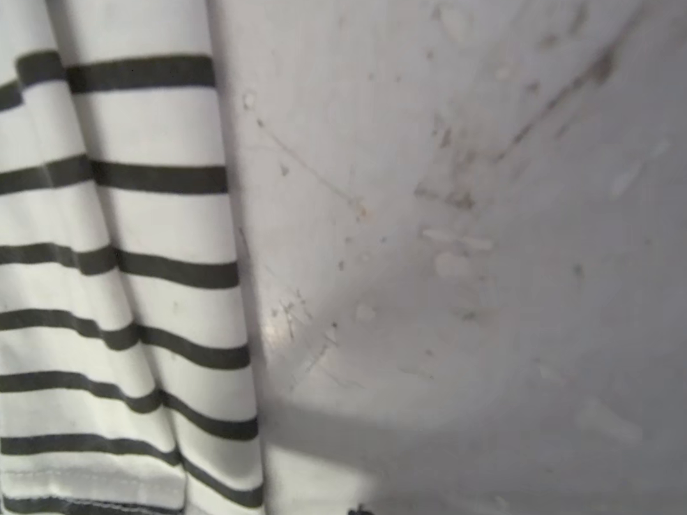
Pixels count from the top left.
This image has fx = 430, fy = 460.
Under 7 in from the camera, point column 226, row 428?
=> yes
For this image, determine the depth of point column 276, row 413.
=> roughly 10.2 cm
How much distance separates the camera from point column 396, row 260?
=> roughly 8.5 cm
